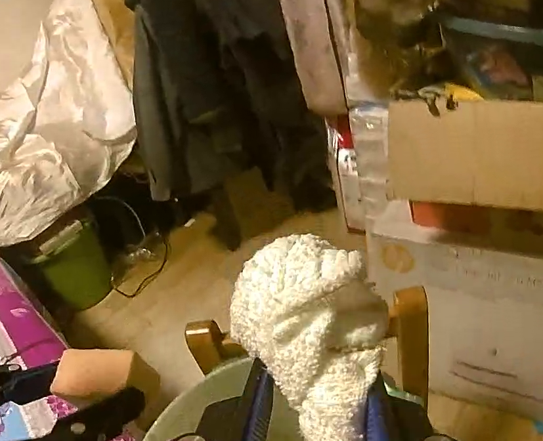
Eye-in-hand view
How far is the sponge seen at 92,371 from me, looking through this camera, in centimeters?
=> 19.1 cm.
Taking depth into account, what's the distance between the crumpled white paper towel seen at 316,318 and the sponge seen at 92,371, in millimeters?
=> I get 145 mm.
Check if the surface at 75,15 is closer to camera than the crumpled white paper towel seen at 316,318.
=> nope
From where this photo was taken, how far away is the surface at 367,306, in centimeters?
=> I'd estimate 11.2 cm.
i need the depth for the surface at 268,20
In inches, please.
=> About 42.6 in from the camera.
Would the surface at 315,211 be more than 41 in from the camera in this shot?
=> yep
